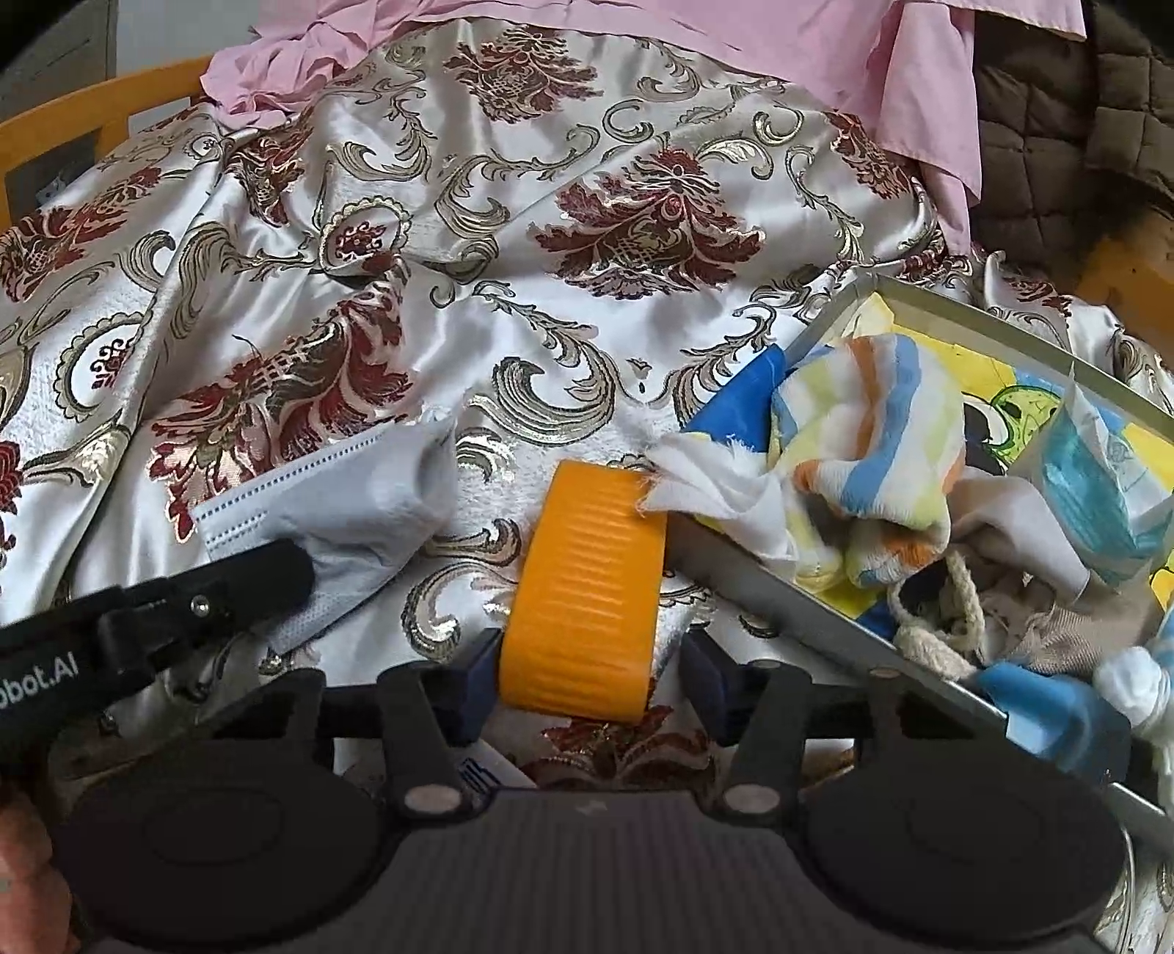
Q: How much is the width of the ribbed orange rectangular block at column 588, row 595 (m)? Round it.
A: Close to 0.04 metres.
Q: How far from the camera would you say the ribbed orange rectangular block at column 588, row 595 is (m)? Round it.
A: Roughly 0.15 metres.
